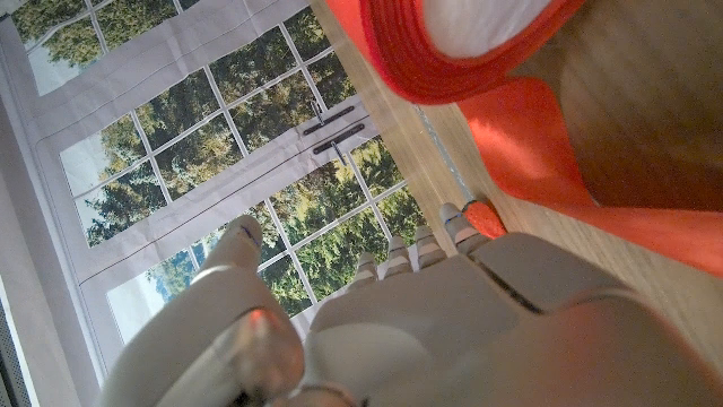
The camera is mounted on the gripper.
> Check whether the distance from the camera to the surface at (x=410, y=209) exceeds 40 cm.
A. No
B. Yes
B
> How far is the surface at (x=446, y=95) from me, looking through this camera?
A. 4.2 cm
B. 8.7 cm
C. 2.0 cm
B
> which is deeper the surface at (x=409, y=138) or the surface at (x=122, y=39)
A. the surface at (x=409, y=138)
B. the surface at (x=122, y=39)
B
> Give me the range from the camera to the surface at (x=127, y=23).
A. 36.9 cm
B. 61.6 cm
B
> The surface at (x=122, y=39) from the surface at (x=432, y=141), distance?
A. 44.9 cm
B. 247.7 cm
C. 140.2 cm
D. 79.4 cm
D
> What's the depth to the surface at (x=168, y=164)?
A. 57.2 cm
B. 37.2 cm
A
> How much distance lies between the surface at (x=446, y=95) and the surface at (x=168, y=164), point to point?
A. 106.4 cm
B. 67.0 cm
C. 169.1 cm
D. 268.7 cm
B
